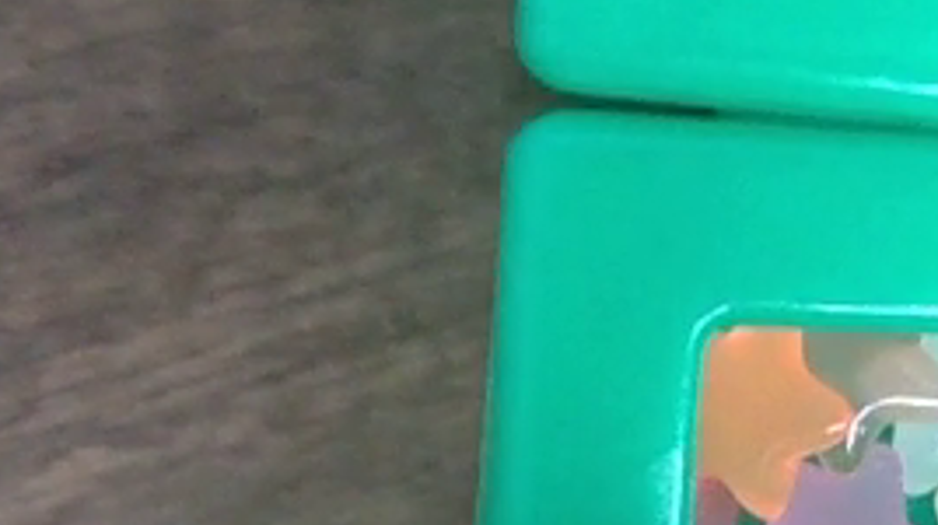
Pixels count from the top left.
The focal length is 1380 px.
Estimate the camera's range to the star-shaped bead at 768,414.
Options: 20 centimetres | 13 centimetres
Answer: 13 centimetres
